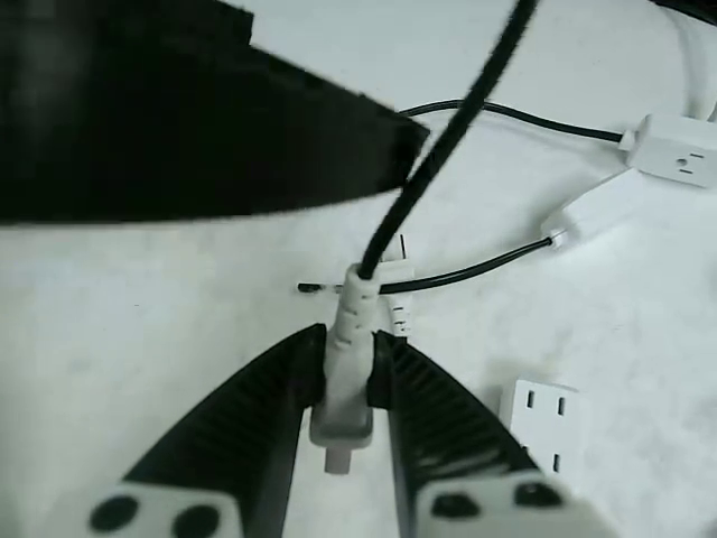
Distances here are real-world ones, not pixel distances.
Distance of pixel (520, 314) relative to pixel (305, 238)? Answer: 118 mm
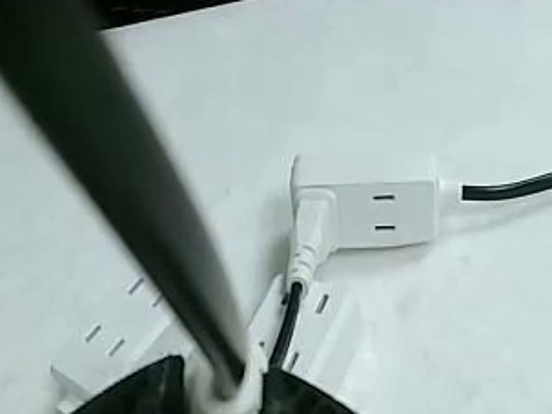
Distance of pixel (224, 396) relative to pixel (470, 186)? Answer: 187 mm
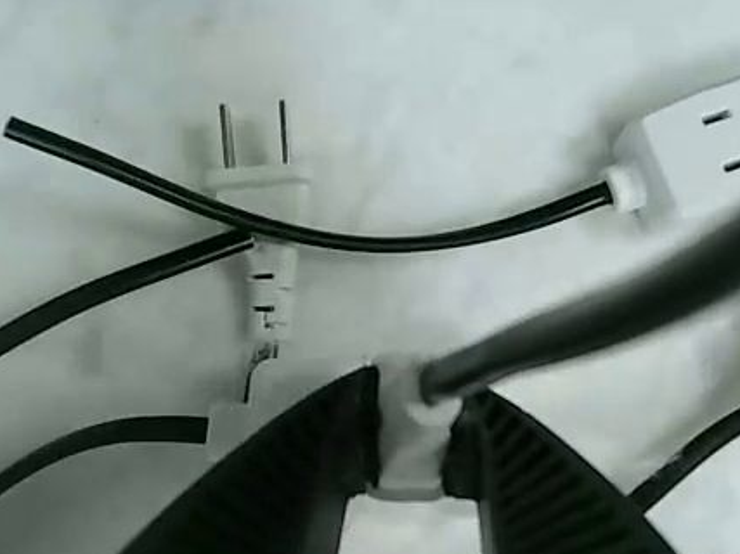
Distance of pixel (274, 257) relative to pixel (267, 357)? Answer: 22 mm
